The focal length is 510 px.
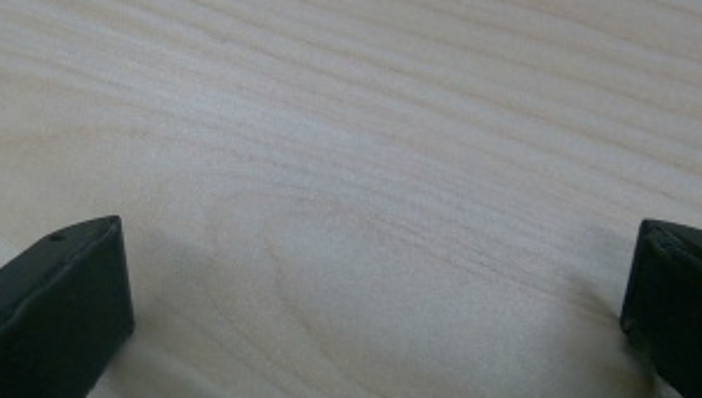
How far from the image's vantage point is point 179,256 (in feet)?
0.333

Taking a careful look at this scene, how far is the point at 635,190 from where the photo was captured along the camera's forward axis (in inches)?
4.41

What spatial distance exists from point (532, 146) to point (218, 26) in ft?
0.271

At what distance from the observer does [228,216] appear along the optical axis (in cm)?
10.6

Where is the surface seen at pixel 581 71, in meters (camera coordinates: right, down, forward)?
(0.056, -0.031, 0.127)

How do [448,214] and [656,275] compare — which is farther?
[448,214]

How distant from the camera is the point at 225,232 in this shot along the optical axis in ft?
0.342

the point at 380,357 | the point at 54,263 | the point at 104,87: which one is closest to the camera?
the point at 54,263

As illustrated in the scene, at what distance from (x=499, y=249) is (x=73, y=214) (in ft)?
0.292

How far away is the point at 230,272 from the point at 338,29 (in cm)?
6.9

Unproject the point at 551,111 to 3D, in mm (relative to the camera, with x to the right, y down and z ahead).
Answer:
(47, -21, 121)

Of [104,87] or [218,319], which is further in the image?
[104,87]

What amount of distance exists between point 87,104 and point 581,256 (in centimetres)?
11.5

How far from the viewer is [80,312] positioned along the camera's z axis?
0.066m

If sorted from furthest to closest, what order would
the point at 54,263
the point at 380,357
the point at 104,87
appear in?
the point at 104,87
the point at 380,357
the point at 54,263

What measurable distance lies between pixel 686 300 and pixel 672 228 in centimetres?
1.3

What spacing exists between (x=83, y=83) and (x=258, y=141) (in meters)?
0.047

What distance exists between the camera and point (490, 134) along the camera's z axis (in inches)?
4.62

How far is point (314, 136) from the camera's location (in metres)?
0.115

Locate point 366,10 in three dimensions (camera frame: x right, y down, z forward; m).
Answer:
(0.004, -0.050, 0.134)

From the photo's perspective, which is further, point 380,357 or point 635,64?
point 635,64

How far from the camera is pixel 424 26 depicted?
0.132m

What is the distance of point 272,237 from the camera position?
4.10 inches
